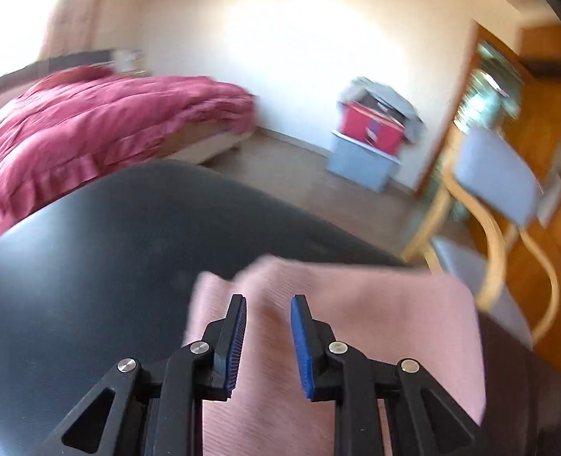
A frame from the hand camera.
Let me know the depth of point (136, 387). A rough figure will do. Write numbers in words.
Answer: forty-nine millimetres
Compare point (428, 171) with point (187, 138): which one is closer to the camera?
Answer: point (187, 138)
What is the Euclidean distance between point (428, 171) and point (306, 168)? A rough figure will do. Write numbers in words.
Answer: one thousand two hundred twenty-two millimetres
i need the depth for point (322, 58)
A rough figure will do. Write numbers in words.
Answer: one thousand seven hundred fifty-two millimetres
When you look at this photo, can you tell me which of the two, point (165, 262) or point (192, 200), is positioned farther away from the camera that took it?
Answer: point (192, 200)
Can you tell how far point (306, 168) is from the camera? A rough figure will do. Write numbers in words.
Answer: one thousand eight hundred fifty-four millimetres
